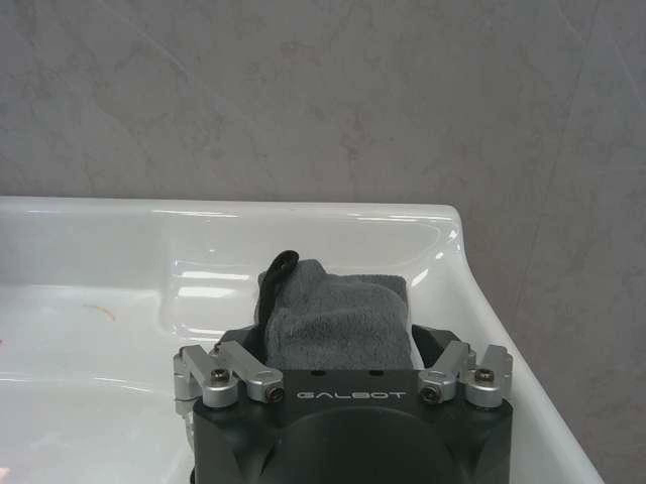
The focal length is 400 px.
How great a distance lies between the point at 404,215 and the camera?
11.51 inches

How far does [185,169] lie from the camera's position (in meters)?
0.30

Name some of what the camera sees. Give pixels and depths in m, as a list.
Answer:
- towel [339,319]: 0.203 m

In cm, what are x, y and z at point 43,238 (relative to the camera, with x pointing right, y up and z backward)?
(-20.6, 0.4, -29.6)

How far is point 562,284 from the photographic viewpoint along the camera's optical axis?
1.116 feet

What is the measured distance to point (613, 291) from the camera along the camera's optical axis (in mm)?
343

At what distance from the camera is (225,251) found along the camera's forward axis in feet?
0.95

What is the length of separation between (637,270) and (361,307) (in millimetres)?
276

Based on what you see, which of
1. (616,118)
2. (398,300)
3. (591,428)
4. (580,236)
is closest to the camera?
(398,300)

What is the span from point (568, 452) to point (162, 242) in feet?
0.88

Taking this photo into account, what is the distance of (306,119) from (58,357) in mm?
230

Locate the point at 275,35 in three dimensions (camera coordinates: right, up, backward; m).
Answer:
(-0.027, 0.138, -0.258)

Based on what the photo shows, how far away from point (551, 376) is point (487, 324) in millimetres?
233

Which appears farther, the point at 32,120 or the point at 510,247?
the point at 510,247

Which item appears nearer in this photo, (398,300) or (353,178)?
(398,300)

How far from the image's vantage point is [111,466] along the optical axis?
215 mm

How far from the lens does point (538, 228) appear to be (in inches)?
12.49

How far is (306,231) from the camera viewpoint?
29.1 centimetres
